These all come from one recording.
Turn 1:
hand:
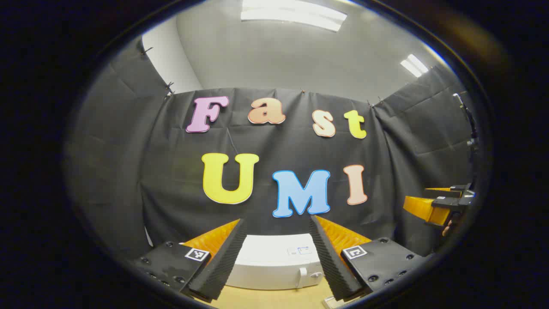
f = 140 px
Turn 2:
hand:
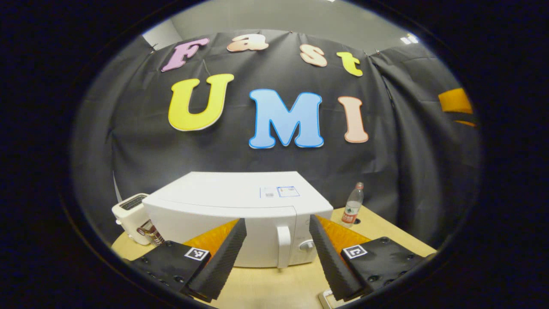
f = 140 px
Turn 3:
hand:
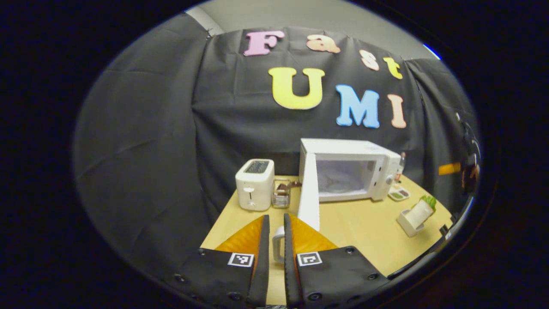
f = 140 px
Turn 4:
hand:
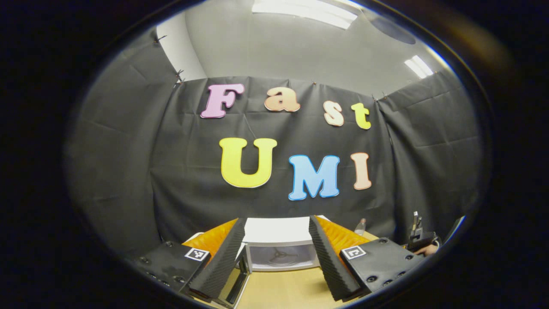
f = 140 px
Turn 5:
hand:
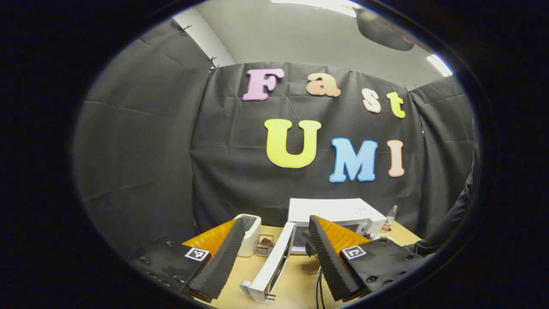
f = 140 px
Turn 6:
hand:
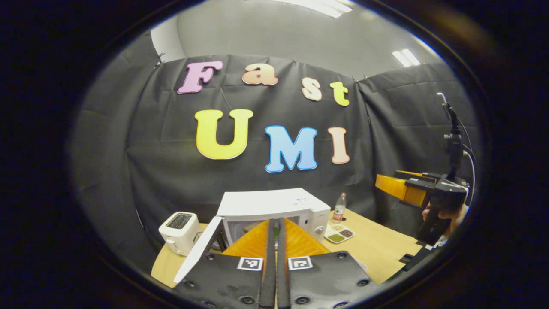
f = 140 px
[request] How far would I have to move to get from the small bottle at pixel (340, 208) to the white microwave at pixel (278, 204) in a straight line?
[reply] Roughly 42.1 cm.
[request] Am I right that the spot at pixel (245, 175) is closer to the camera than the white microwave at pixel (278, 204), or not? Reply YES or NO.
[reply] NO.
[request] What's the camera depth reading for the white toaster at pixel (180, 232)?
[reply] 34.9 cm.
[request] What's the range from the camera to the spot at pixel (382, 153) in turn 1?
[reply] The spot at pixel (382, 153) in turn 1 sits about 87.8 cm away.
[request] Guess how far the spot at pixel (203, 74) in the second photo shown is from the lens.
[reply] Its depth is about 53.2 cm.
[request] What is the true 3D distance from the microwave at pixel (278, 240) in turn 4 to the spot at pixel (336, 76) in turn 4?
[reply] The distance is about 265.7 cm.
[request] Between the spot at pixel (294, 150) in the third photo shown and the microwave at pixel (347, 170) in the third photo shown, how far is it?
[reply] Around 34.1 cm.
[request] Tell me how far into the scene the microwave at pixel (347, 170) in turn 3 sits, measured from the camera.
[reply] Around 71.0 cm.
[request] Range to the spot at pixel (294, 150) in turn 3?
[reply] Close to 78.3 cm.
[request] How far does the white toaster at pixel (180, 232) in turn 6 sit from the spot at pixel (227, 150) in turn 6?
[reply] approx 54.8 cm
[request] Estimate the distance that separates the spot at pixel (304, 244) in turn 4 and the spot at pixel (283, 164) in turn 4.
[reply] It's about 55.2 cm.
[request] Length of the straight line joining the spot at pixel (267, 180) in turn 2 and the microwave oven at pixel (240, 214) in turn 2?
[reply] Around 19.4 cm, point to point.
